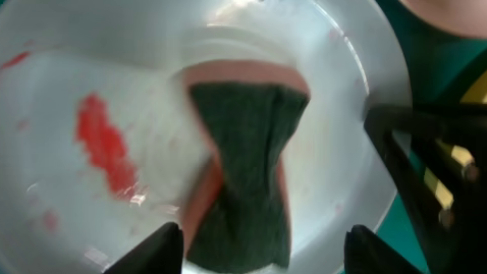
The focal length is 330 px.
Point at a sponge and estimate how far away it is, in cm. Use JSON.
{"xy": [249, 95], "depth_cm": 11.8}
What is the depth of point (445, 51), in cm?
17.6
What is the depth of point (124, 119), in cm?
14.1
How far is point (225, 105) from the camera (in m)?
0.120
